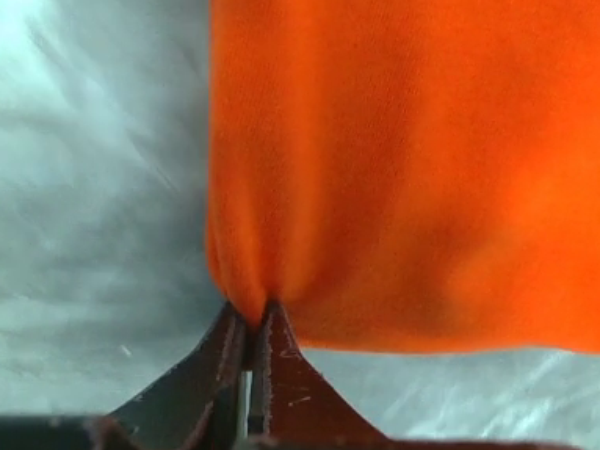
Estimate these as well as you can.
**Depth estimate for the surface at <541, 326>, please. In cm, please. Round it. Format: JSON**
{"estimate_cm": 17}

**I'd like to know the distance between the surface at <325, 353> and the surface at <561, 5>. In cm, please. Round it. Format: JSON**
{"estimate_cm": 10}

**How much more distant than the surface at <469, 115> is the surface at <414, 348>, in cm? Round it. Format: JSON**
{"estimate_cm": 4}

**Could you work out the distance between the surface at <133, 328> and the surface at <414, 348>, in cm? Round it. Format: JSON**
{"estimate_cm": 7}

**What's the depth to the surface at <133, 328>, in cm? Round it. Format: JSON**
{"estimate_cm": 15}

